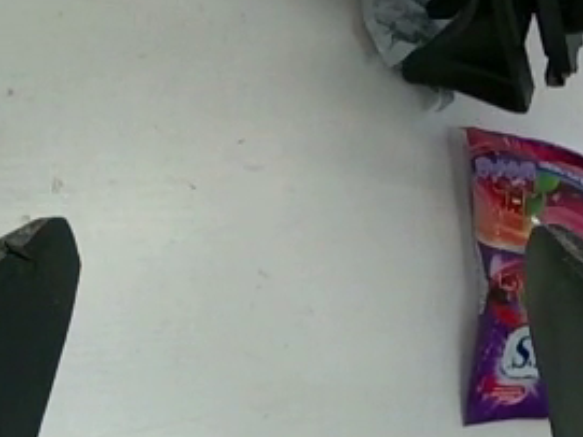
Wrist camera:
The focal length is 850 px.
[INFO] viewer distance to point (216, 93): 42.8 cm
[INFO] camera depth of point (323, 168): 45.9 cm
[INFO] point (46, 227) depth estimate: 14.0 cm
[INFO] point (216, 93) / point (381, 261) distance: 13.1 cm
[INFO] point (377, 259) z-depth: 47.0 cm
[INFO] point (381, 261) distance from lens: 47.1 cm
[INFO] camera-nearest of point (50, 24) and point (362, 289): Point (50, 24)
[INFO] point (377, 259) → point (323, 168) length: 5.9 cm
